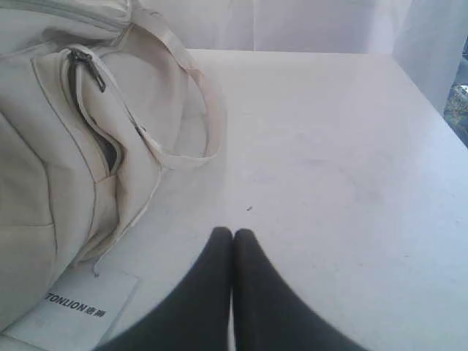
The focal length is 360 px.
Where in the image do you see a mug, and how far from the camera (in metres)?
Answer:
not found
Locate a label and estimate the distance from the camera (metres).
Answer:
column 80, row 311, 0.27 m
